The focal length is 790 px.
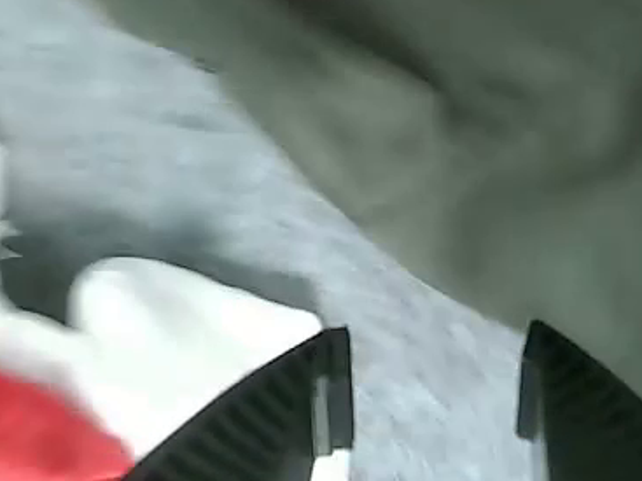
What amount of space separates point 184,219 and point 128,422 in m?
0.055

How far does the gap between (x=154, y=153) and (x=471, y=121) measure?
0.262 ft

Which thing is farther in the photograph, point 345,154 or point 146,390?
point 345,154

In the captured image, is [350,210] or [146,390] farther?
[350,210]

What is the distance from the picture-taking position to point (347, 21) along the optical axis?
18.4cm

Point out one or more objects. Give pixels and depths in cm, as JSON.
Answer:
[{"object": "olive shirt", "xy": [543, 6], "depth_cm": 17.9}]

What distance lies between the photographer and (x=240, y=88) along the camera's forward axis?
0.636 ft

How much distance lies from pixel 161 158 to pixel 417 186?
65mm

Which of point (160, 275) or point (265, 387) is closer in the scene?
point (265, 387)

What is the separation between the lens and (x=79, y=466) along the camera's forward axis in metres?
0.173

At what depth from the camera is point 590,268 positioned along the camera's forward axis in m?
0.205

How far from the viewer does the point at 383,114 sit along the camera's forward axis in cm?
19.3

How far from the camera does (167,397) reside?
0.176 metres

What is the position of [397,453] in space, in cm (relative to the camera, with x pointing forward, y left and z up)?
(23.4, -2.3, -6.3)

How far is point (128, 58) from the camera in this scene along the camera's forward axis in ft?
0.633

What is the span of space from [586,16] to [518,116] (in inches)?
1.11

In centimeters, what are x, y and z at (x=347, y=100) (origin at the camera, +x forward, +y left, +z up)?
(19.3, -0.6, 3.4)

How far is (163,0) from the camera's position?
0.186 metres
